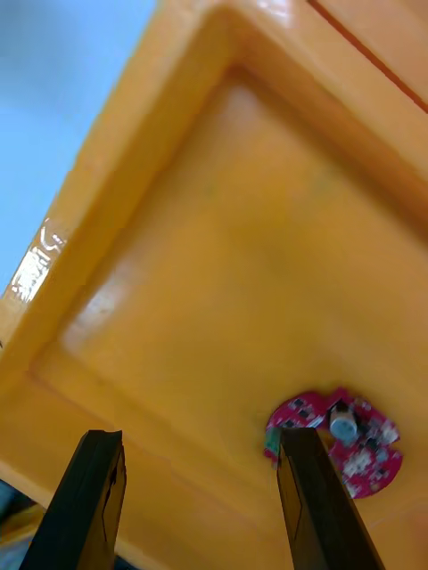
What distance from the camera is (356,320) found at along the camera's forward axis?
0.711ft

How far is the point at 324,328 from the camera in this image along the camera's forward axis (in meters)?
0.222

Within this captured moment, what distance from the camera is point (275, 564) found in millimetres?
288

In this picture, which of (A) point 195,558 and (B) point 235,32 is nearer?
(B) point 235,32

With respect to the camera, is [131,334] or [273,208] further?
[131,334]

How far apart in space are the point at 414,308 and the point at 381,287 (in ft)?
0.080

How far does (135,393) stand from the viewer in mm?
266

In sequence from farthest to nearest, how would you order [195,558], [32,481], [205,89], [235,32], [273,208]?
1. [195,558]
2. [32,481]
3. [273,208]
4. [205,89]
5. [235,32]

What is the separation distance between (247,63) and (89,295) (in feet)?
0.559

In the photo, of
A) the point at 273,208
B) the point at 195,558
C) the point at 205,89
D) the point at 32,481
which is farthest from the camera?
the point at 195,558

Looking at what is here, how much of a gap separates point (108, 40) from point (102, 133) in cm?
7.6

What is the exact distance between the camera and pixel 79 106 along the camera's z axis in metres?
0.199

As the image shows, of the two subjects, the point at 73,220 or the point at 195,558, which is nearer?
the point at 73,220

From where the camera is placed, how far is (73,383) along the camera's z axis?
0.272m

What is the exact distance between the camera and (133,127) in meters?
0.145

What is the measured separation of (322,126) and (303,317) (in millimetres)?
112

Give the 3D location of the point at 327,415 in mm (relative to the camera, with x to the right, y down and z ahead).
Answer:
(83, 95, 237)

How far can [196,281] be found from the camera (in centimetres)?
22.5

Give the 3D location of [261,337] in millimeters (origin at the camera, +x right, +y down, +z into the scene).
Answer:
(37, 41, 232)

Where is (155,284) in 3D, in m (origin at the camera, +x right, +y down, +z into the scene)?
(-0.033, 0.005, 0.230)

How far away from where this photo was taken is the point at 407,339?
0.216m

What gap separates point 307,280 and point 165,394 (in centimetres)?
13.5

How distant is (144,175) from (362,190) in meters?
0.118
